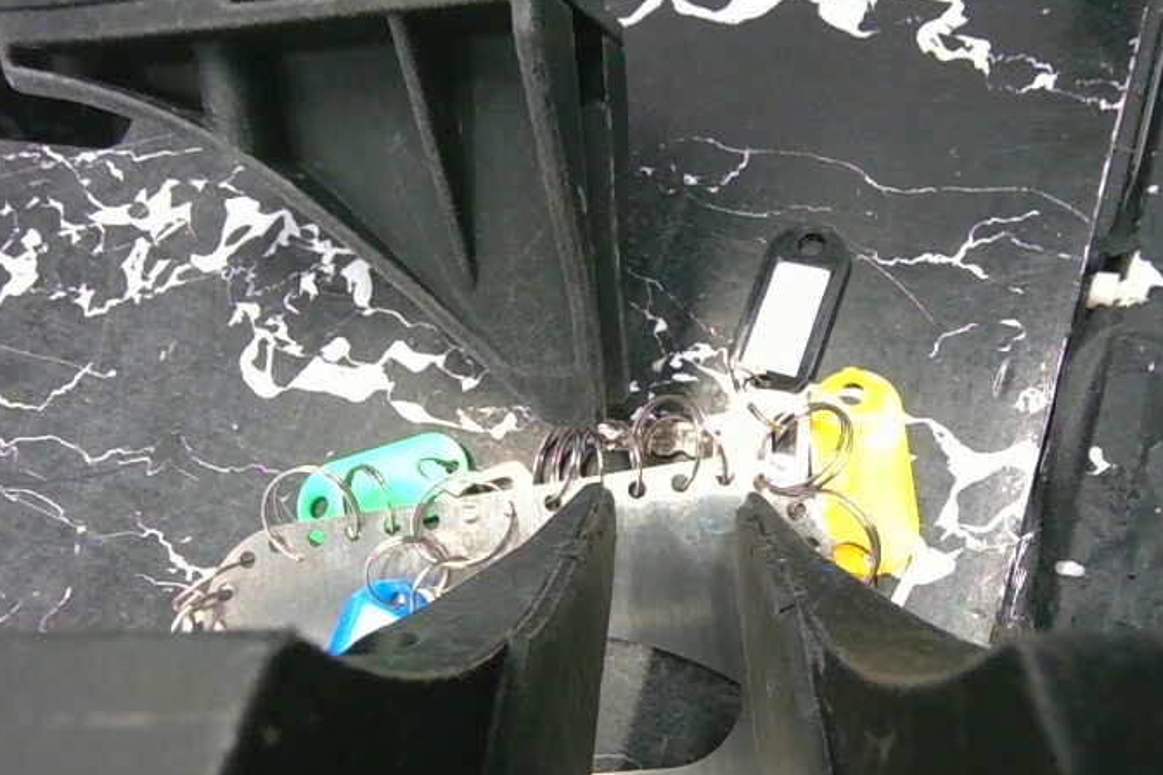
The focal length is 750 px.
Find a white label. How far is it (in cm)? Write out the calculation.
Location: (802, 281)
Edge pixels: (758, 309), (812, 327)
Size in pixels = √((812 − 758)² + (327 − 309)²) = 57 px
Actual size ≈ 1.5 cm
Distance from the camera = focal length × actual size / size in pixels = 750 × 1.5 / 57 = 19.7 cm
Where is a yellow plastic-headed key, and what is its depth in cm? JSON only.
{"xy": [873, 483], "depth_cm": 17.0}
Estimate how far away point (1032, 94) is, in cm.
19.7
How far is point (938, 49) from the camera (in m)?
0.206
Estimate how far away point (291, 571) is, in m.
0.181
